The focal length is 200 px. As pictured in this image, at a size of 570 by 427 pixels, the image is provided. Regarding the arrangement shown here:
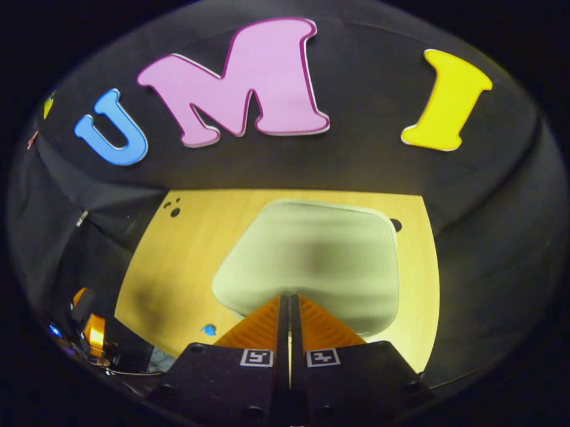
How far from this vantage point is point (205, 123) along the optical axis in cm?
35.1

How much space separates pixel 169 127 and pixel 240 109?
19.4 centimetres

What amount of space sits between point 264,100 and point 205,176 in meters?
0.41

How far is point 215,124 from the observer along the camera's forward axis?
35.2 cm

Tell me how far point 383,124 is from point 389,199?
0.35m

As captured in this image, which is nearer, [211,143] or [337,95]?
[337,95]

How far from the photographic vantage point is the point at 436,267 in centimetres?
39.5

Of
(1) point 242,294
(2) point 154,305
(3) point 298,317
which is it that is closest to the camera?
(3) point 298,317

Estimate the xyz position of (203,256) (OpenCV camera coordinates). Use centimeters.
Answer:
(-26.3, 15.6, 57.1)

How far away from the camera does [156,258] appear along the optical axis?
0.60m

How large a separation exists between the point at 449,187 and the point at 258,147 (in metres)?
0.57

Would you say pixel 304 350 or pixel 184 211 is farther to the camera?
pixel 184 211

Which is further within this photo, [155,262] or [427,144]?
[155,262]

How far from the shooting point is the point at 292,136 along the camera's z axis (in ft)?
1.24

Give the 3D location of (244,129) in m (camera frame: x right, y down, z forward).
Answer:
(-0.084, -0.202, 0.367)

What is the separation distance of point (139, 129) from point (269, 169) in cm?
39.5

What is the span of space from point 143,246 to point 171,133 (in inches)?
22.69

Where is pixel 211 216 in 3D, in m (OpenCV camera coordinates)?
(-0.271, 0.012, 0.677)

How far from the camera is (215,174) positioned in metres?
0.59

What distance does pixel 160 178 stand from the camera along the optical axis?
630 mm

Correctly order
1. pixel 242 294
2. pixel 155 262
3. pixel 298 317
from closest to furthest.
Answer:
pixel 298 317 < pixel 242 294 < pixel 155 262

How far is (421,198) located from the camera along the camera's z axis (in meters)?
0.54

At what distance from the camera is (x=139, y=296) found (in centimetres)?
50.0
